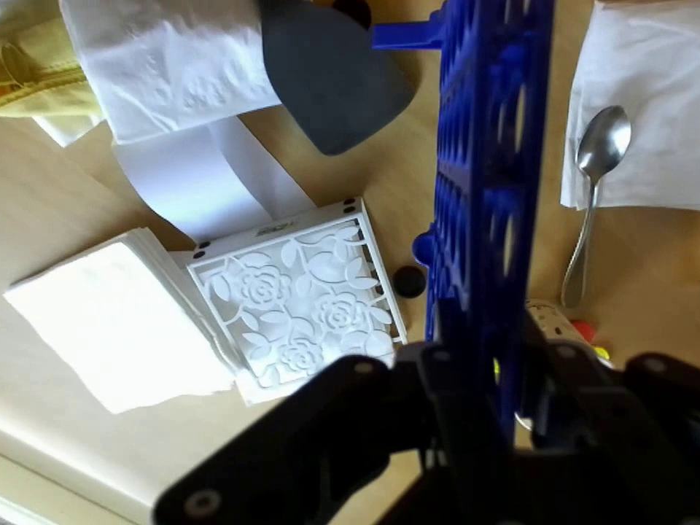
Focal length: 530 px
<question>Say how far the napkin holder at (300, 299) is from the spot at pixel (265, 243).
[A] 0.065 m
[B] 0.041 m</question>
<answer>A</answer>
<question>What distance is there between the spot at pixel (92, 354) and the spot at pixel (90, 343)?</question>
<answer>0.014 m.</answer>
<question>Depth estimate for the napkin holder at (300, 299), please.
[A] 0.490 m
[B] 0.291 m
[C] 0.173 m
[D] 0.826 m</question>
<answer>A</answer>
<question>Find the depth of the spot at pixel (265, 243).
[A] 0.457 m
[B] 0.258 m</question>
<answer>A</answer>
